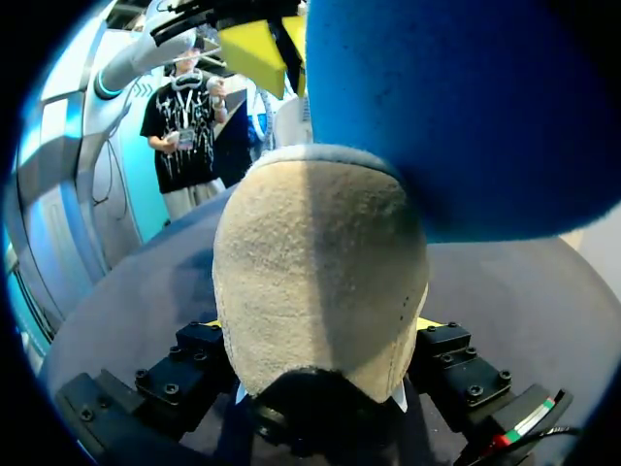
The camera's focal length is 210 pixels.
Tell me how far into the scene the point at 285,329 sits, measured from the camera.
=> Looks like 2.0 in.
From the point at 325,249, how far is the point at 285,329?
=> That's roughly 0.9 in.
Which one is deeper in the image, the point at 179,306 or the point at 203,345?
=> Looks like the point at 179,306.
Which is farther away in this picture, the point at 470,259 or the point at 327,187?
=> The point at 470,259, I'd say.
